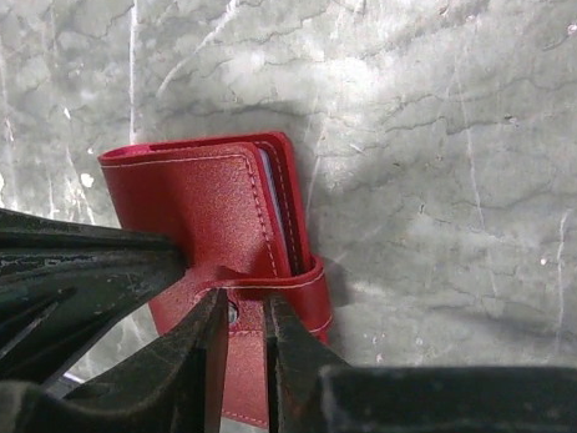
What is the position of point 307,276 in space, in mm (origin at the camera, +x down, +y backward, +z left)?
(18, -149, -5)

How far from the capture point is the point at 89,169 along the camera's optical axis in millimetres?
204

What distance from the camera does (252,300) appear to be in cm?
15.5

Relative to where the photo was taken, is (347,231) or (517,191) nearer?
(517,191)

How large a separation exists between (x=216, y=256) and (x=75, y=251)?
1.70 inches

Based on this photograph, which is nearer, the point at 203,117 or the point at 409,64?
the point at 409,64

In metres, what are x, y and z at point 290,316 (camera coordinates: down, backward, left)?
(0.024, -0.116, 0.000)

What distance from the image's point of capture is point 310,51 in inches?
5.26

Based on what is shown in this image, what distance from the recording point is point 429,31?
0.117 metres

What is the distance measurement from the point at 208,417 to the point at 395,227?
0.243ft

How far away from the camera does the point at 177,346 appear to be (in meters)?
0.095

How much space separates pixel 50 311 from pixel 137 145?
69mm

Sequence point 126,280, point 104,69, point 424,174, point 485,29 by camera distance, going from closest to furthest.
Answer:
point 485,29 < point 424,174 < point 126,280 < point 104,69

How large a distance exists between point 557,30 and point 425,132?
0.114 ft

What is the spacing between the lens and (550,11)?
104 mm

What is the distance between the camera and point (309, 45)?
13.3 cm

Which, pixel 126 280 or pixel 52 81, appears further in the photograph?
pixel 52 81

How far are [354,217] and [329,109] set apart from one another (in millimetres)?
32

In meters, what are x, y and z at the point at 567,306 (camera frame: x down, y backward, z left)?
(0.023, -0.125, -0.070)

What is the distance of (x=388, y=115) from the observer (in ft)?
0.425

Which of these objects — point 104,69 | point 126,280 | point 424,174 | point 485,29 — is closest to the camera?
point 485,29

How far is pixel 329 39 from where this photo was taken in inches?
5.10

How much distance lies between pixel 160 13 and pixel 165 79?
0.066 ft
